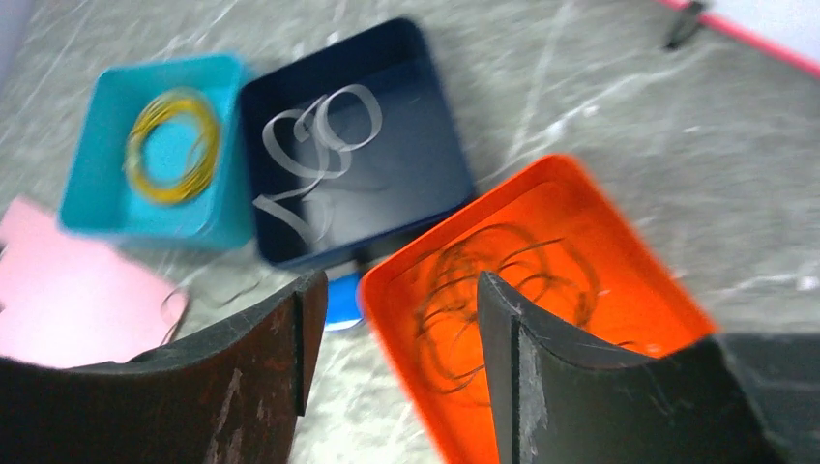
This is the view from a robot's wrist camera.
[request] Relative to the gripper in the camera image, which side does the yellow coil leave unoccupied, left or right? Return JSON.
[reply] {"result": "right"}
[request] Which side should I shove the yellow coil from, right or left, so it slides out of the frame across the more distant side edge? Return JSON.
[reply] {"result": "left"}
